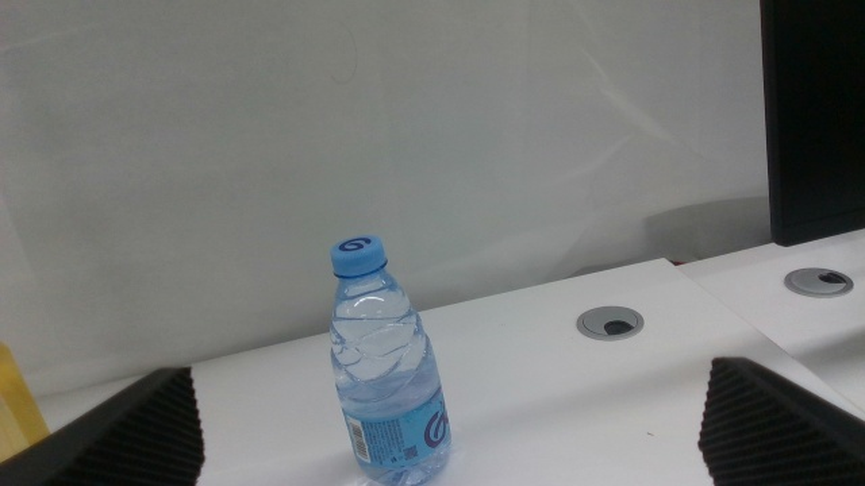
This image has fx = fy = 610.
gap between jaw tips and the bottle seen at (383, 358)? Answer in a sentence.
The bottle seen at (383, 358) is located 0.258 metres from the end effector's fingertips.
